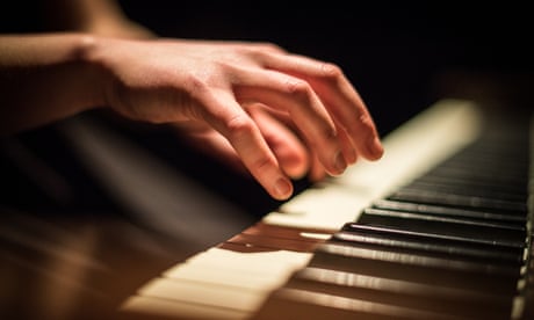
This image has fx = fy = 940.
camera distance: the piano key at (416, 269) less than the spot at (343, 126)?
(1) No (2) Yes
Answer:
2
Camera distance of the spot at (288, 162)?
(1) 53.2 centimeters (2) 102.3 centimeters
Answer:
1
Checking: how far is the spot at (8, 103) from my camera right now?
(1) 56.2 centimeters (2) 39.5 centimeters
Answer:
1
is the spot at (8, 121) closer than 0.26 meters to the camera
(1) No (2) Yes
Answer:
1
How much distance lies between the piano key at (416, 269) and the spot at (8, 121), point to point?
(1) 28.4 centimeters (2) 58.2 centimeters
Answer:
1
